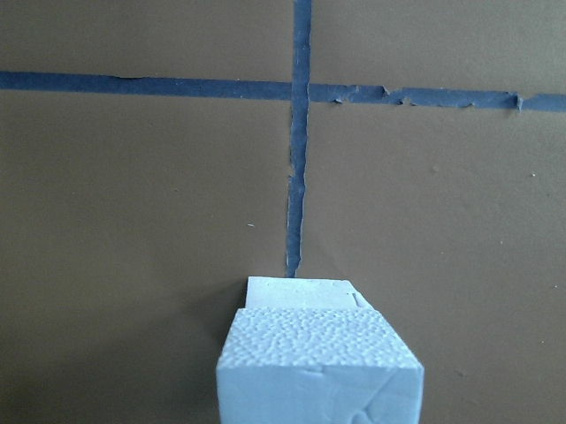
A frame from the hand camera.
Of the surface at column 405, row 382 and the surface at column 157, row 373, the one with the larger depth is the surface at column 157, row 373.
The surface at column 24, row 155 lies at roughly 23.0 centimetres from the camera.
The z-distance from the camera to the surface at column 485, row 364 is 25.4 centimetres.
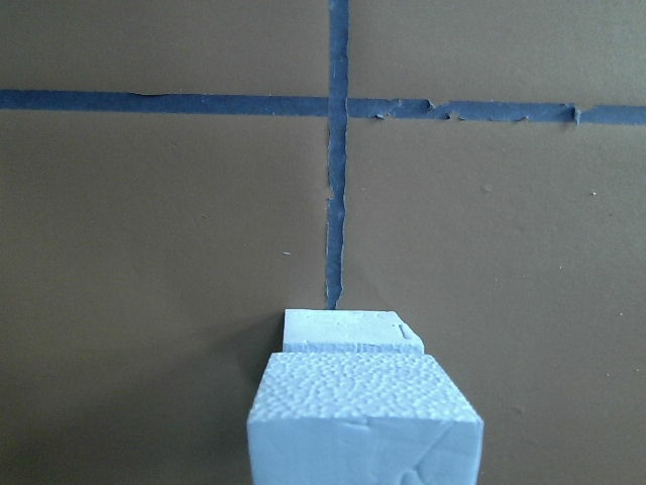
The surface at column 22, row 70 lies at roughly 23.4 centimetres from the camera.
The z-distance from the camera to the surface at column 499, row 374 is 26.3 centimetres.
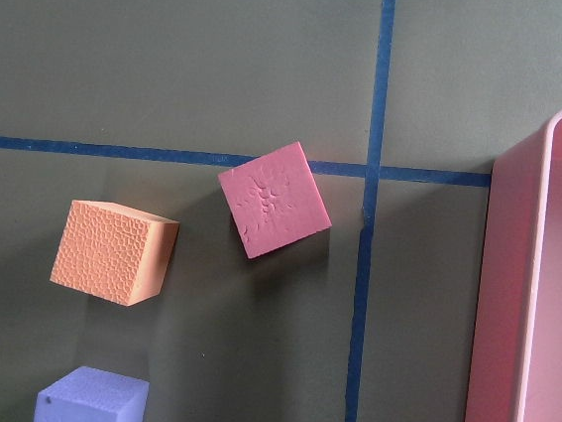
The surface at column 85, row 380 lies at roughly 35.0 centimetres from the camera.
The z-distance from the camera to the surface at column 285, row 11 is 36.5 centimetres.
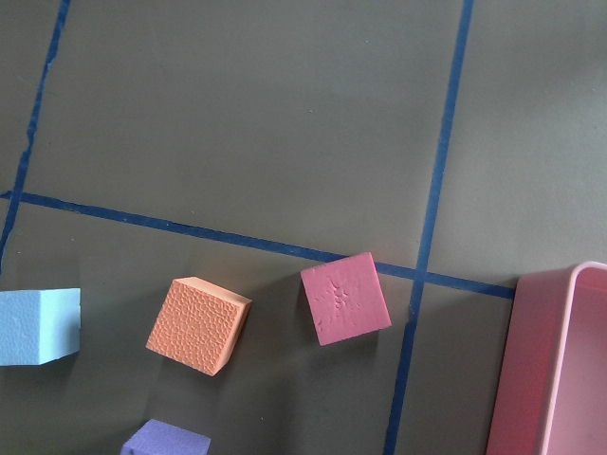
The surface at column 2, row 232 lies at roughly 42.9 centimetres from the camera.
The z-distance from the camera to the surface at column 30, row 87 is 43.9 centimetres.
